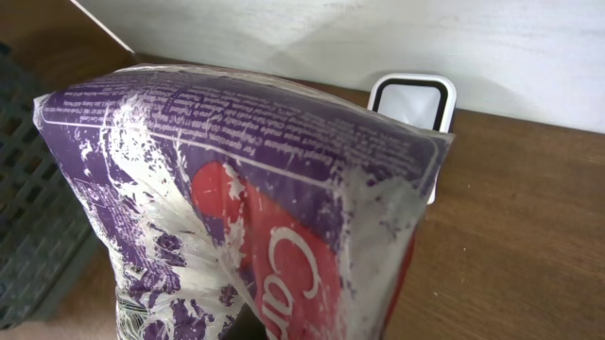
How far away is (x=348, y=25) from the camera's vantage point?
361 millimetres

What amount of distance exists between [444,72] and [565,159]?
0.15 metres

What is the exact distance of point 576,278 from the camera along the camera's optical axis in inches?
10.75

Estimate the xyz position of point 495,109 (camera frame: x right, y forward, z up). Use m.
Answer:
(0.231, 0.358, 0.071)

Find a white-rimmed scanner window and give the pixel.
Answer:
(411,104)

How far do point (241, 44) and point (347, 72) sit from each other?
0.20 m

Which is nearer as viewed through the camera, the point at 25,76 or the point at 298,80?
the point at 25,76

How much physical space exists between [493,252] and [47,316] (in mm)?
679

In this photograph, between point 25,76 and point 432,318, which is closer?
point 432,318

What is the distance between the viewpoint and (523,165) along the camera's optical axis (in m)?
0.33

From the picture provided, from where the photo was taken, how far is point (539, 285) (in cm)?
28.1

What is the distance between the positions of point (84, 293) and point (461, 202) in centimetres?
59.1

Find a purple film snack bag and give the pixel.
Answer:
(236, 189)

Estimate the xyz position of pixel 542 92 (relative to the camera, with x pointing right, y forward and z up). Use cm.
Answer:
(24.5, 30.7, 7.8)

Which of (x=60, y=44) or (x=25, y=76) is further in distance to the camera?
(x=60, y=44)

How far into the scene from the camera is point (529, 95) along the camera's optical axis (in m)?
0.32

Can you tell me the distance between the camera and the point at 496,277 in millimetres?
296

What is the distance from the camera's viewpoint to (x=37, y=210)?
0.44 meters

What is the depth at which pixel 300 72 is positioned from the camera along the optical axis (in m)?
0.51
